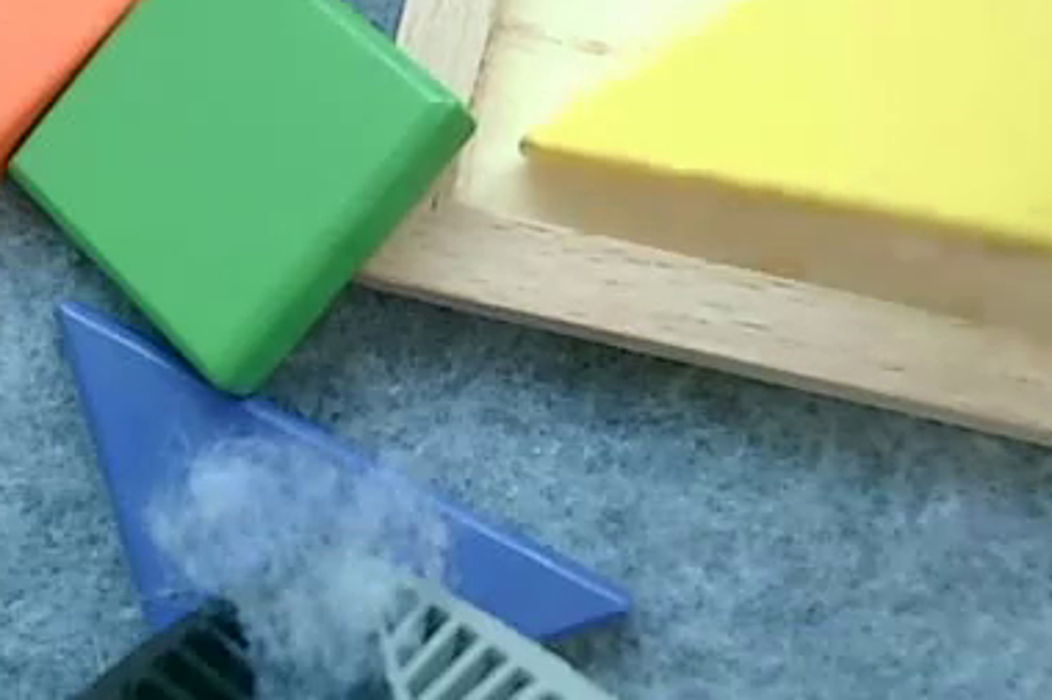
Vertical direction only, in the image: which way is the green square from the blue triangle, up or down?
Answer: up
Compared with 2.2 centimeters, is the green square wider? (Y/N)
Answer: Y
